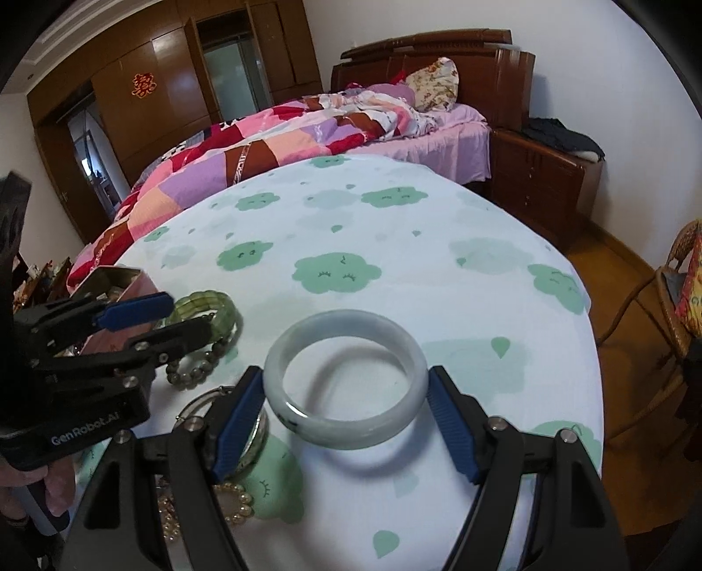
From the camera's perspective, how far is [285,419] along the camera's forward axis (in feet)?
0.294

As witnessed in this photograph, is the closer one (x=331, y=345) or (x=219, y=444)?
(x=219, y=444)

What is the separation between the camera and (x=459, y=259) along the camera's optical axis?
18.6 centimetres

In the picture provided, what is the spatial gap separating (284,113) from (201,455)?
1340mm

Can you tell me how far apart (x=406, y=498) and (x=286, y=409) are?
6.8 cm

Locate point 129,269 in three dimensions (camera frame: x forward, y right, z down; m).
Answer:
(0.211, -0.218, -0.032)

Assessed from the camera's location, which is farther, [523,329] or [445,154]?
[445,154]

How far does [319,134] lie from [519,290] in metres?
0.974

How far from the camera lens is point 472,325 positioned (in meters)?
0.145

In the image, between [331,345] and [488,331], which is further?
[331,345]

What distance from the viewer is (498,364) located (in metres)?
0.123

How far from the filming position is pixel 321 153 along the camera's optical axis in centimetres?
84.9

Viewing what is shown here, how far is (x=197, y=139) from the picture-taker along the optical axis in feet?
4.851

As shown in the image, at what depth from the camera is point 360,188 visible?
0.959 ft

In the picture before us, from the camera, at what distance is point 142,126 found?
1853 mm

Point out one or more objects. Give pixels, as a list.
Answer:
- pale jade bangle (345,378)

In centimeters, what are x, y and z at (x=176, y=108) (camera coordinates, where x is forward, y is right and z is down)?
(196.0, -182.1, -210.2)

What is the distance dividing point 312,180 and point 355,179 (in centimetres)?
6.3
